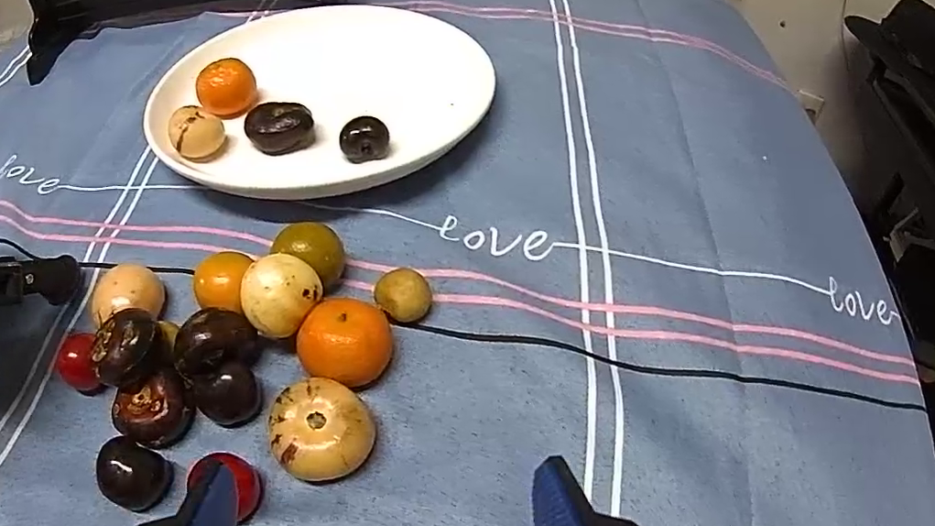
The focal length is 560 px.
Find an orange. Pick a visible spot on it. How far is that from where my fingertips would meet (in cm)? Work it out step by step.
Where the fingertips would meet: pixel (393, 479), depth ≈ 12.9 cm
Orange: pixel (347, 340), depth ≈ 25.3 cm
Forward = object depth − fingertip depth = 25.3 − 12.9 = 12.4 cm
Right of the fingertips ≈ -2.0 cm
Down from the fingertips ≈ -2.9 cm
Straight-line distance = √(forward² + right² + down²) = √(12.4² + (-2.0)² + (-2.9)²) = 12.9 cm
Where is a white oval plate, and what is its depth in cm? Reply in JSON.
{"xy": [413, 71], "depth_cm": 41.5}
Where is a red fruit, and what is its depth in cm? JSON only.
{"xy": [250, 488], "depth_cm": 22.9}
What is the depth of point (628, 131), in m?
0.361
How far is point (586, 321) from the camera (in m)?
0.281
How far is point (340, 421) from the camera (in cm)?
23.4
